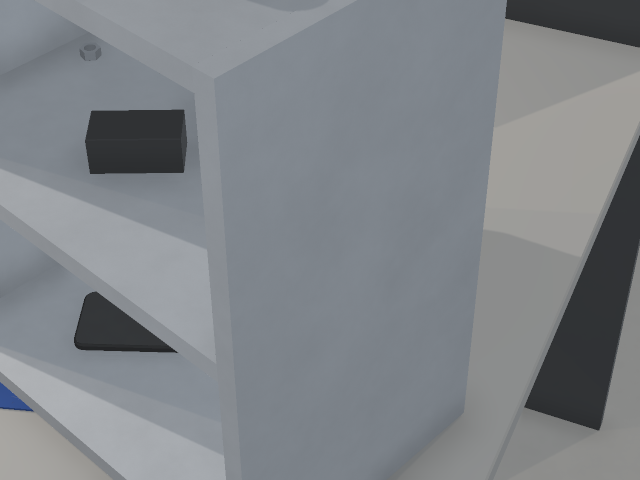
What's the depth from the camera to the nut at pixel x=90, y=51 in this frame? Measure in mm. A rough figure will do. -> 1103 millimeters
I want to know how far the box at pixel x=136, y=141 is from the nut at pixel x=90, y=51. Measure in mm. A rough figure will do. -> 174 millimeters
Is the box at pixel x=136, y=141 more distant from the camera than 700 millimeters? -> Yes
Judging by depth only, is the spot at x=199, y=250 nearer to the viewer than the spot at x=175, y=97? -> Yes
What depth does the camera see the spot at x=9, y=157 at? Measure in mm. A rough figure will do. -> 1003 millimeters
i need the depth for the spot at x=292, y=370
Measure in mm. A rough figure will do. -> 873 millimeters
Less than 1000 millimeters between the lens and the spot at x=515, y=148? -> No
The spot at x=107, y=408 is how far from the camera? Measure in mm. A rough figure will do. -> 1110 millimeters
